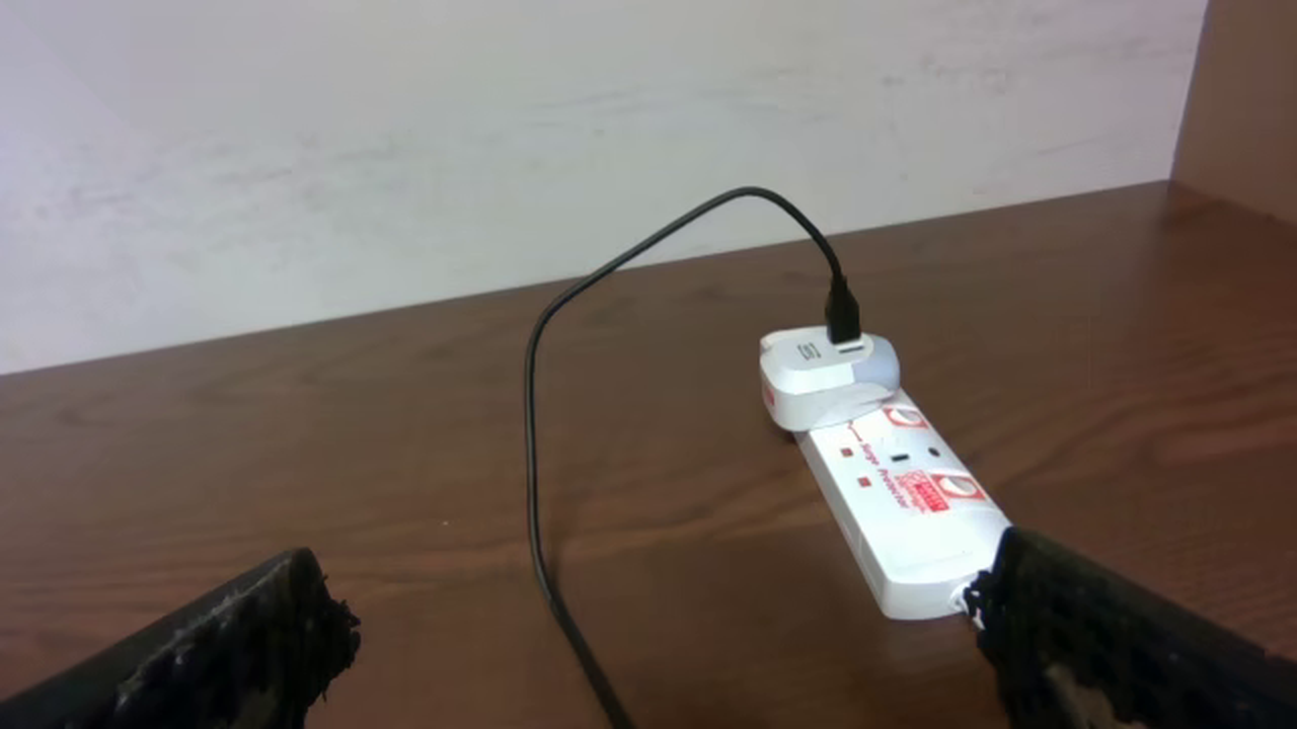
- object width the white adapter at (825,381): 3 inches
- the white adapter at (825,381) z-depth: 13 inches
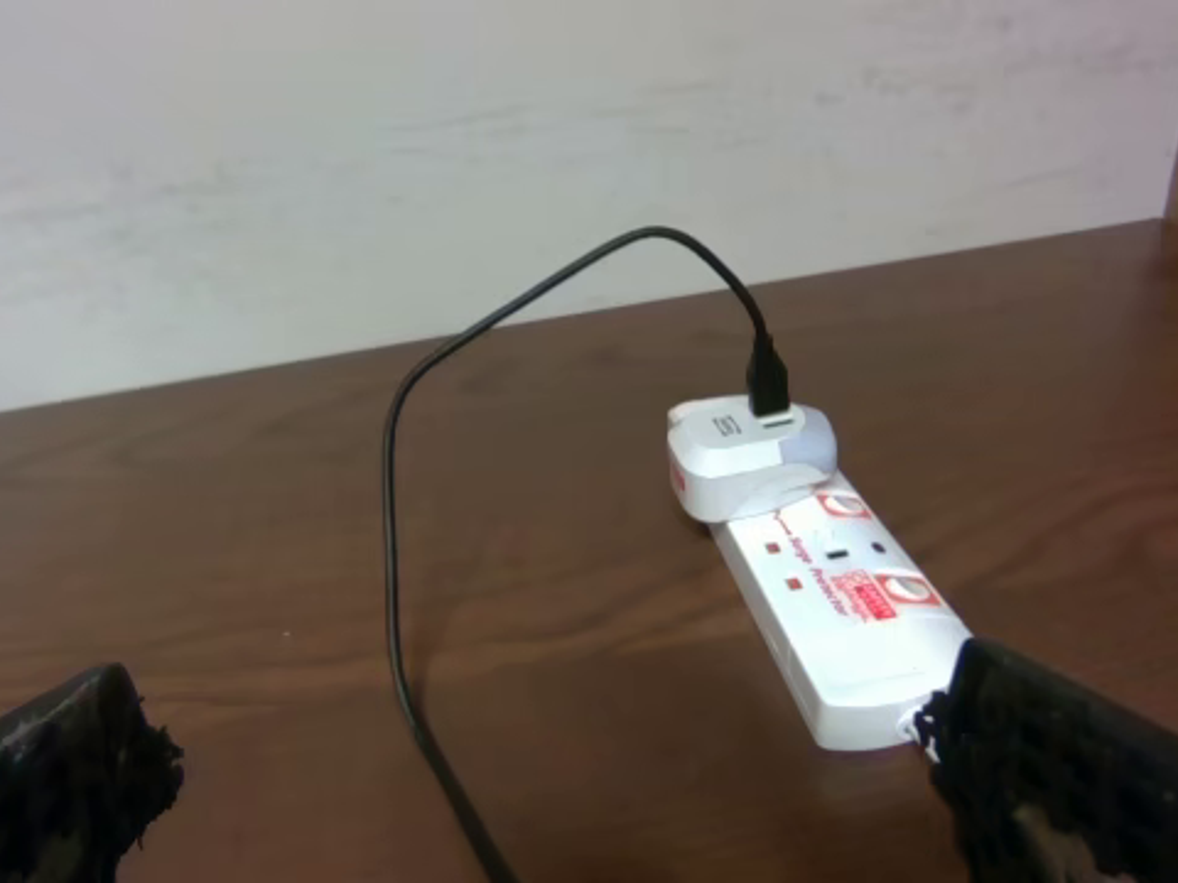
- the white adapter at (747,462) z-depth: 13 inches
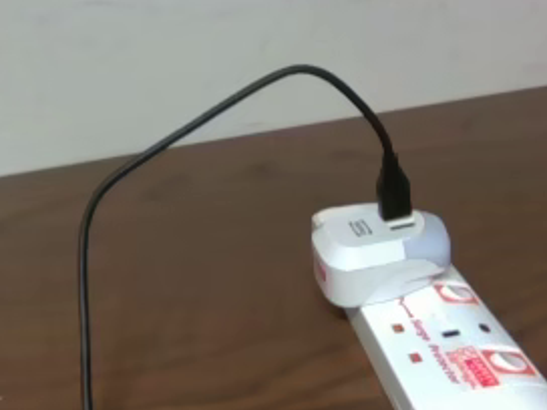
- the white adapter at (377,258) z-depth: 13 inches
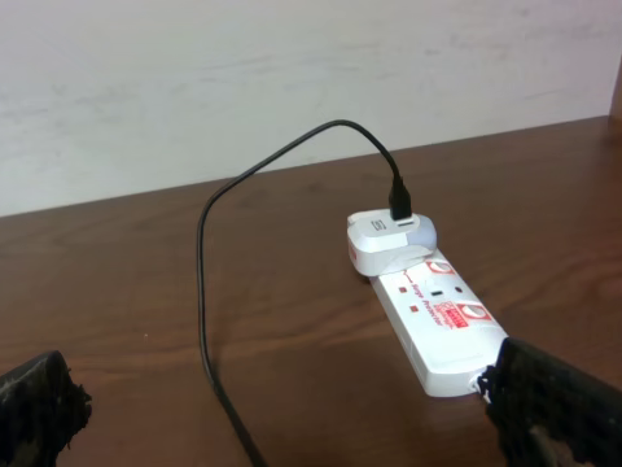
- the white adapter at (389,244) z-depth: 13 inches
